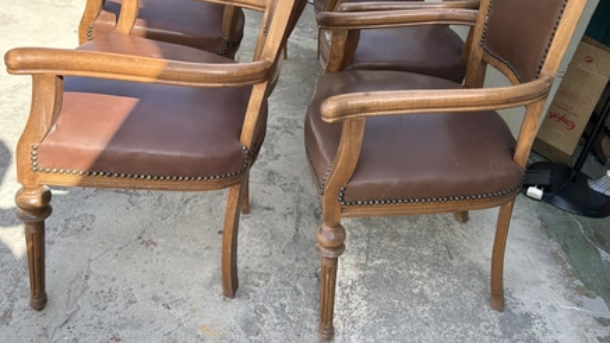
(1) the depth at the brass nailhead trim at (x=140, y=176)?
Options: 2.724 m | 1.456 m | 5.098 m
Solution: 1.456 m
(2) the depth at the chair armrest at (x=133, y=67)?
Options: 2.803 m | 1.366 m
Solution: 1.366 m
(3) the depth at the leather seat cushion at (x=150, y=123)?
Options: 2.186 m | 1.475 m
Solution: 1.475 m
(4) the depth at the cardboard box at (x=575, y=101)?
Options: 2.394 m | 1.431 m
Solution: 2.394 m
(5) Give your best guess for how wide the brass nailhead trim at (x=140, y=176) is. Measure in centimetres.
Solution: 1.1 cm.
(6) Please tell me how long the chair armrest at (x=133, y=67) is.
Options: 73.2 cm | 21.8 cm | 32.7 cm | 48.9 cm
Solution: 48.9 cm
